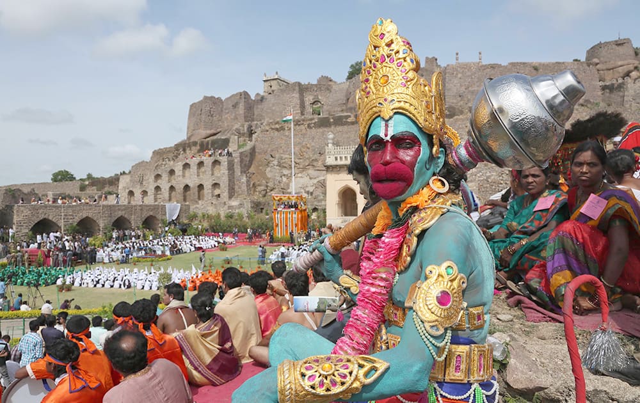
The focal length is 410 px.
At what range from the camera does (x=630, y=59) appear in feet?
132

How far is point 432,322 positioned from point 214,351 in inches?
145

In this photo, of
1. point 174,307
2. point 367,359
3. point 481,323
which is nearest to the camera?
point 367,359

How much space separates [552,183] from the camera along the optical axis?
547 cm

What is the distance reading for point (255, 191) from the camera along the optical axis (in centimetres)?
4481

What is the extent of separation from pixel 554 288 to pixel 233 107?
54.9 m

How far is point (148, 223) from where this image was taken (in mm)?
40219

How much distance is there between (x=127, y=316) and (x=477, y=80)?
44.6m

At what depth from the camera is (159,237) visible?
110ft

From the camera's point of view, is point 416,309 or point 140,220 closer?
point 416,309

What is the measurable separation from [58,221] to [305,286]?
34.0 m

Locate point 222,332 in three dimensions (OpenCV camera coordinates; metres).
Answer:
(-1.15, 1.54, 4.77)

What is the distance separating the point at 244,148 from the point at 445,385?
45.4 m

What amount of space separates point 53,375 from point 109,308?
8778mm

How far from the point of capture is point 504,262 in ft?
16.5

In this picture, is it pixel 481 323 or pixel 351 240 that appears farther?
pixel 351 240

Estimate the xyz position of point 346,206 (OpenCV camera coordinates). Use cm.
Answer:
(207, 37, 3161)

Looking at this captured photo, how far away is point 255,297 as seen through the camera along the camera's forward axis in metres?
5.93

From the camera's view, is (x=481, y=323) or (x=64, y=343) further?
(x=64, y=343)

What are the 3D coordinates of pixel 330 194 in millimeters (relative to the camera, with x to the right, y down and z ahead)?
(719, -457, 27641)

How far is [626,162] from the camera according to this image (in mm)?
3920

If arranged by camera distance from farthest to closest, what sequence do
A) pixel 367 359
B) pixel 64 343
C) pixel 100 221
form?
pixel 100 221 → pixel 64 343 → pixel 367 359

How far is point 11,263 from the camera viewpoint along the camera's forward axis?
21.2 meters
